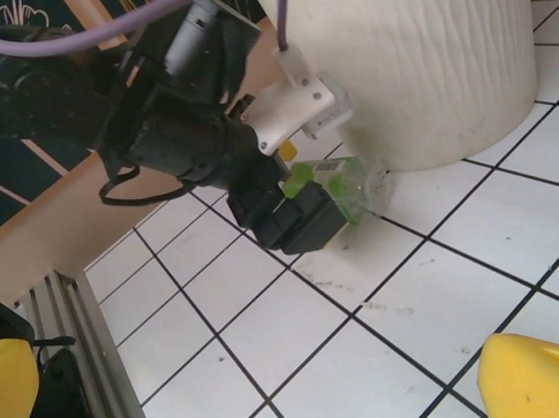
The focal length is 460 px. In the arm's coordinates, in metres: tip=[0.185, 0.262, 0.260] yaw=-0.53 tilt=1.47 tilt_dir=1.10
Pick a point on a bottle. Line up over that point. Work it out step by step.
Bottle: at (360, 191)
Going straight down, the gripper lands: below the picture
Error right in the picture ≈ 0.017 m
Error up in the picture ≈ 0.311 m
Picture right, in the arm's axes = (cos(yaw), sin(yaw)) = (cos(-0.53), sin(-0.53)) = (0.863, -0.506)
Picture up, in the arm's axes = (-sin(yaw), cos(yaw)) = (0.506, 0.863)
Move = error right * picture right + error up * picture up = 0.017 * (0.863, -0.506) + 0.311 * (0.506, 0.863) = (0.172, 0.260) m
Goal = tip + move = (0.185, 0.262) + (0.172, 0.260) = (0.357, 0.522) m
Length of the move = sqrt(0.172^2 + 0.260^2) = 0.312 m
Lined up to begin with (within 0.02 m)? 0.312 >= 0.02, so no
